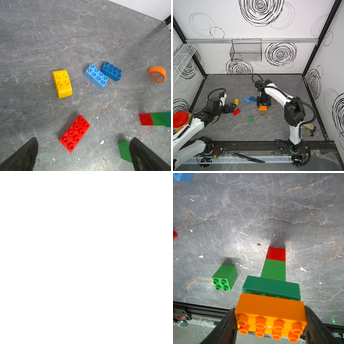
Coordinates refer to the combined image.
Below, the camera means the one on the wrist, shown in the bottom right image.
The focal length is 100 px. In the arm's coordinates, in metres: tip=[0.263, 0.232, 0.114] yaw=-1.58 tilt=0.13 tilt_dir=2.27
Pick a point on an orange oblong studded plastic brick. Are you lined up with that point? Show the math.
Orange oblong studded plastic brick: at (269, 310)
Where the gripper would land: (271, 312)
Error right in the picture: about -0.001 m
Error up in the picture: about 0.011 m
Picture right, in the arm's axes = (cos(yaw), sin(yaw)) = (cos(-1.58), sin(-1.58)) = (-0.009, -1.000)
Picture up, in the arm's axes = (-sin(yaw), cos(yaw)) = (1.000, -0.009)
Move = error right * picture right + error up * picture up = -0.001 * (-0.009, -1.000) + 0.011 * (1.000, -0.009) = (0.011, 0.001) m
Target = tip + move = (0.263, 0.232) + (0.011, 0.001) = (0.274, 0.233) m
Distance to move = sqrt(0.011^2 + 0.001^2) = 0.011 m
Lined up (within 0.02 m)? 0.011 < 0.02, so yes
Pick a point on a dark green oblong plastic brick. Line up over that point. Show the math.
Dark green oblong plastic brick: at (271, 287)
Where the gripper would land: (271, 312)
Error right in the picture: about -0.002 m
Error up in the picture: about 0.012 m
Picture right, in the arm's axes = (cos(yaw), sin(yaw)) = (cos(-1.58), sin(-1.58)) = (-0.009, -1.000)
Picture up, in the arm's axes = (-sin(yaw), cos(yaw)) = (1.000, -0.009)
Move = error right * picture right + error up * picture up = -0.002 * (-0.009, -1.000) + 0.012 * (1.000, -0.009) = (0.012, 0.002) m
Target = tip + move = (0.263, 0.232) + (0.012, 0.002) = (0.275, 0.234) m
Distance to move = sqrt(0.012^2 + 0.002^2) = 0.012 m
Lined up already (within 0.02 m)? 0.012 < 0.02, so yes
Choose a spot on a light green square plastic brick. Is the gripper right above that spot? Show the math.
Light green square plastic brick: at (274, 269)
Where the gripper would land: (271, 312)
Error right in the picture: about -0.001 m
Error up in the picture: about 0.010 m
Picture right, in the arm's axes = (cos(yaw), sin(yaw)) = (cos(-1.58), sin(-1.58)) = (-0.009, -1.000)
Picture up, in the arm's axes = (-sin(yaw), cos(yaw)) = (1.000, -0.009)
Move = error right * picture right + error up * picture up = -0.001 * (-0.009, -1.000) + 0.010 * (1.000, -0.009) = (0.010, 0.001) m
Target = tip + move = (0.263, 0.232) + (0.010, 0.001) = (0.273, 0.233) m
Distance to move = sqrt(0.010^2 + 0.001^2) = 0.010 m
Lined up (within 0.02 m)? 0.010 < 0.02, so yes
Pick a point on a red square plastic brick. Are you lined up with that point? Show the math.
Red square plastic brick: at (276, 253)
Where the gripper would land: (271, 312)
Error right in the picture: about 0.000 m
Error up in the picture: about 0.013 m
Picture right, in the arm's axes = (cos(yaw), sin(yaw)) = (cos(-1.58), sin(-1.58)) = (-0.009, -1.000)
Picture up, in the arm's axes = (-sin(yaw), cos(yaw)) = (1.000, -0.009)
Move = error right * picture right + error up * picture up = 0.000 * (-0.009, -1.000) + 0.013 * (1.000, -0.009) = (0.013, 0.000) m
Target = tip + move = (0.263, 0.232) + (0.013, 0.000) = (0.276, 0.232) m
Distance to move = sqrt(0.013^2 + 0.000^2) = 0.013 m
Lined up (within 0.02 m)? 0.013 < 0.02, so yes
